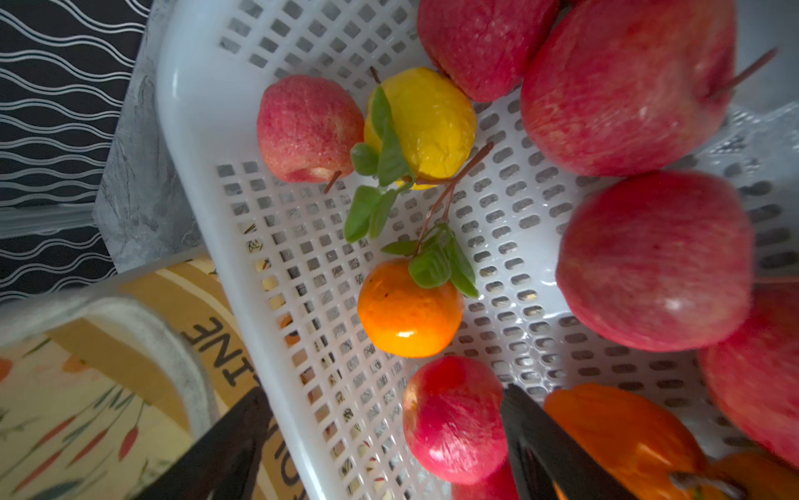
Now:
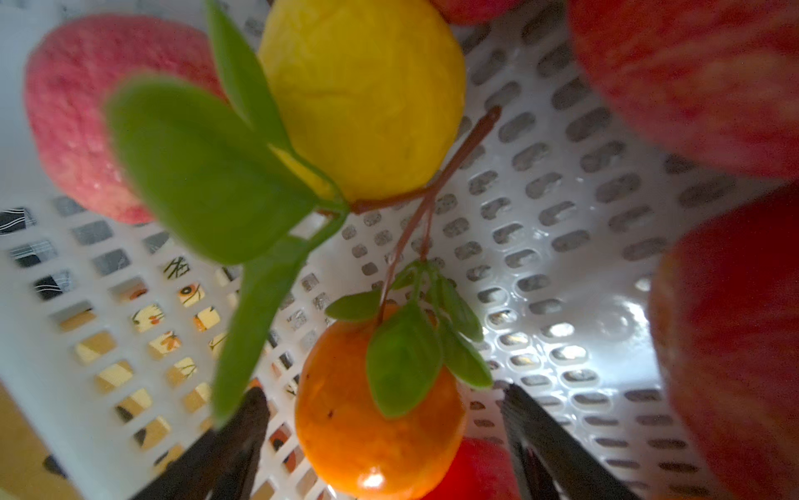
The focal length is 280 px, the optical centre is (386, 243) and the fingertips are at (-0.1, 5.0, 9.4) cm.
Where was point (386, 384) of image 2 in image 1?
[421, 274]
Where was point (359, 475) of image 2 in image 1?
[400, 326]
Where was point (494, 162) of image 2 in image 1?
[489, 173]
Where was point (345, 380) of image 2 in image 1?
[395, 280]
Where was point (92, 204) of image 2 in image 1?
[281, 164]
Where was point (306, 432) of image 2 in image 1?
[369, 306]
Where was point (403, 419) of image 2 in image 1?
[429, 293]
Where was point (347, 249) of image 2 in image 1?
[390, 224]
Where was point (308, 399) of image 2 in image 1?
[371, 290]
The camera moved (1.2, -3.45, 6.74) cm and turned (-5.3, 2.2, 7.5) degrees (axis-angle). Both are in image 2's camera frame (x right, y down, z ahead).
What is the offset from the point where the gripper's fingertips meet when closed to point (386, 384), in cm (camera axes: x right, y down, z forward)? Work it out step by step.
Match in image 1: (421, 274)
Lens distortion: small
Corrected for the turn = (421, 274) rotated by (5.3, -2.2, -7.5) degrees = (412, 244)
Disparity in y = 244 − 384 = -140 px
Pixels from centre = 244 − 243 = 1 px
Depth = (focal length × move down − pixels from centre × move ahead) ÷ disparity = (280 × (-3.45) − 1 × 6.74) ÷ (-140) = (-966 − 6.74) ÷ (-140) = -972.74 ÷ (-140) = 6.9 cm
Right of the camera ≈ 0.0 cm
Down from the camera ≈ 3.3 cm
Offset = (right, down, depth) − fingertips = (0.0, 3.3, 6.9) − (-0.1, 5.0, 9.4) = (0.1, -1.7, -2.5) cm
Between the fingers? no
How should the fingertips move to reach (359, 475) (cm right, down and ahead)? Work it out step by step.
Match in image 1: (400, 326)
Lens distortion: small
Corrected for the turn = (400, 326) rotated by (5.3, -2.2, -7.5) degrees = (398, 297)
Disparity in y = 297 − 475 = -178 px
Pixels from centre = 297 − 243 = 54 px
Depth = (focal length × move down − pixels from centre × move ahead) ÷ disparity = (280 × (-3.45) − 54 × 6.74) ÷ (-178) = (-966 − 363.96) ÷ (-178) = -1329.96 ÷ (-178) = 7.5 cm
Right of the camera ≈ -0.7 cm
Down from the camera ≈ 5.8 cm
Offset = (right, down, depth) − fingertips = (-0.7, 5.8, 7.5) − (-0.1, 5.0, 9.4) = (-0.6, 0.8, -1.9) cm
Between the fingers? yes
